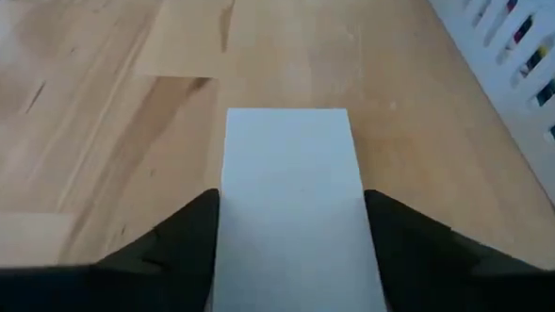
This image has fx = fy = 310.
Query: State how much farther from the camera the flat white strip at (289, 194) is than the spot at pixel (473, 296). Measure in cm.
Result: 4.4
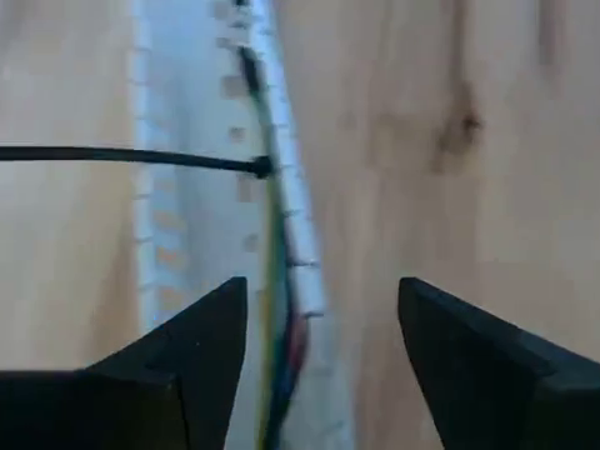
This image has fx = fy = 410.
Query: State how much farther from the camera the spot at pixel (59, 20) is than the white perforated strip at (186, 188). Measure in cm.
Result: 5.7
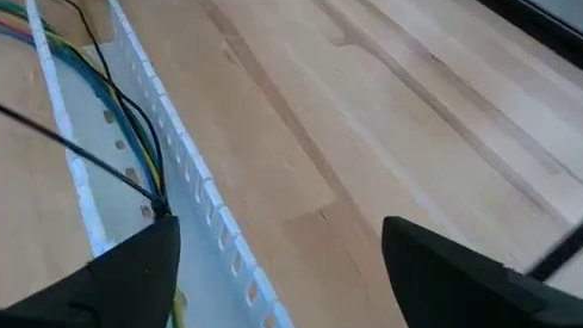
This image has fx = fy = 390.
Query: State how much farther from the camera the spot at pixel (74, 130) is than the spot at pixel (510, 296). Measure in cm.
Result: 14.8
